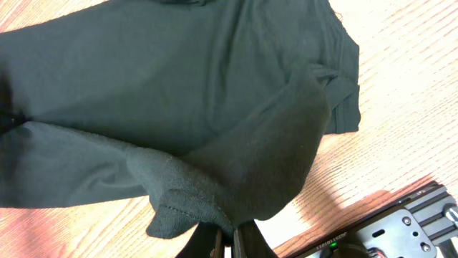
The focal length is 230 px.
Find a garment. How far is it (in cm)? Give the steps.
Pixel: (180, 99)
Opposite edges: (26, 118), (359, 118)
Apparent size = 359 - 26 = 333 px
True size ≈ 54.2 cm
Distance from the camera = focal length * true size / apparent size = 230 * 54.2 / 333 = 37.4 cm
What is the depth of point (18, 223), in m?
0.436
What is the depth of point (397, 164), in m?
0.308
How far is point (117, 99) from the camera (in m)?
0.373
